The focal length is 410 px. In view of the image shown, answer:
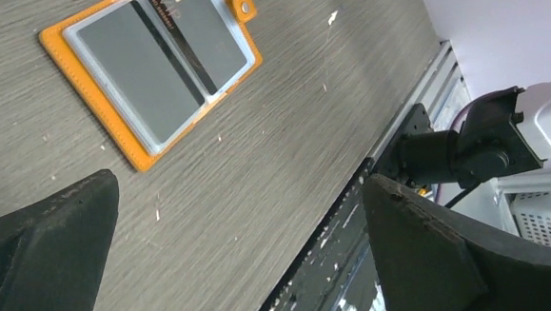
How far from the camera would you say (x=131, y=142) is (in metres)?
0.253

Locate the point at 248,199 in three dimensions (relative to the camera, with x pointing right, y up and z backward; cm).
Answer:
(-2.2, -3.5, -33.3)

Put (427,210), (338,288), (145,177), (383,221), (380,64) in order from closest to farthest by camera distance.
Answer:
(427,210) < (383,221) < (145,177) < (338,288) < (380,64)

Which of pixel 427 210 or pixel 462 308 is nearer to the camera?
pixel 462 308

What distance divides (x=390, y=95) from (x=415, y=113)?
0.167 feet

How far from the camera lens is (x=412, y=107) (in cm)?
57.5

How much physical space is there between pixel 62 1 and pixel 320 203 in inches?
10.87

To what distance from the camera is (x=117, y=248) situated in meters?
0.248

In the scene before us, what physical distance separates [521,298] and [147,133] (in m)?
0.225

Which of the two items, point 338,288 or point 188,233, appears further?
point 338,288

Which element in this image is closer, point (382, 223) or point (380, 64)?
point (382, 223)

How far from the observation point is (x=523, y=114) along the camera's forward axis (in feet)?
1.340

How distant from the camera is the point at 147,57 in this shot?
264mm

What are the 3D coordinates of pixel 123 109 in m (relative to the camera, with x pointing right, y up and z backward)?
(-0.094, 0.028, -0.246)

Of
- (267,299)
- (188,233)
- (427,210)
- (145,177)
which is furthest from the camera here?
(267,299)

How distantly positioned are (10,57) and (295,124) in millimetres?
241

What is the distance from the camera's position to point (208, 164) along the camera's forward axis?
307 millimetres

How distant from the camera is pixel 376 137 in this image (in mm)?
498

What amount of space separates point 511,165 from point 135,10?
378 millimetres

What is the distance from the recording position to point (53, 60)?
22.9cm

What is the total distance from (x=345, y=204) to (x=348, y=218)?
0.049 feet

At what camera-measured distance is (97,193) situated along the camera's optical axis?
124 millimetres

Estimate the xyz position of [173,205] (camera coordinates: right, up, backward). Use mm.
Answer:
(-70, -35, -281)
